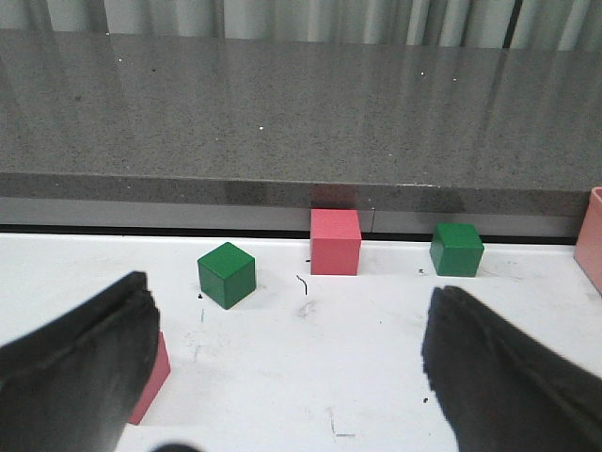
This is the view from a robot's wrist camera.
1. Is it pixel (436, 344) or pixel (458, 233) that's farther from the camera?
pixel (458, 233)
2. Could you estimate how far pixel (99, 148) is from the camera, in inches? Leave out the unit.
25.1
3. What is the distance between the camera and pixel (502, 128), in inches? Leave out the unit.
28.9
